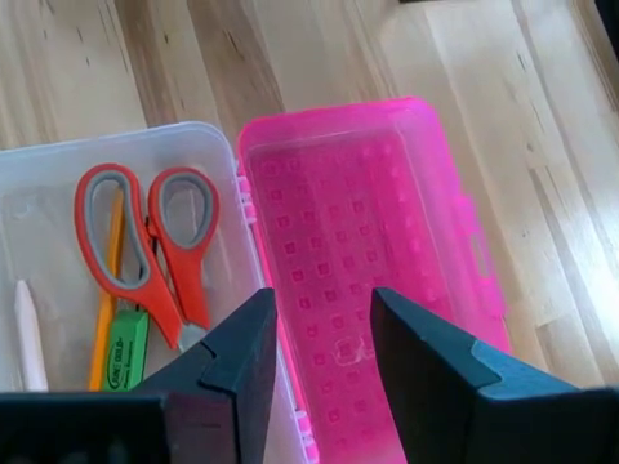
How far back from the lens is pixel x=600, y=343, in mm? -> About 328 mm.
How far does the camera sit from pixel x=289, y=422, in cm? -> I'd say 21 cm.
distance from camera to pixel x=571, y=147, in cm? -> The camera is 36 cm from pixel x=571, y=147.
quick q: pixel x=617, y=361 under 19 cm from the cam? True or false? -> False.
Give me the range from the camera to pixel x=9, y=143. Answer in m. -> Roughly 0.23 m from the viewpoint.
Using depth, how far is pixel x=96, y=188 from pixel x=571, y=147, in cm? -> Roughly 36 cm.
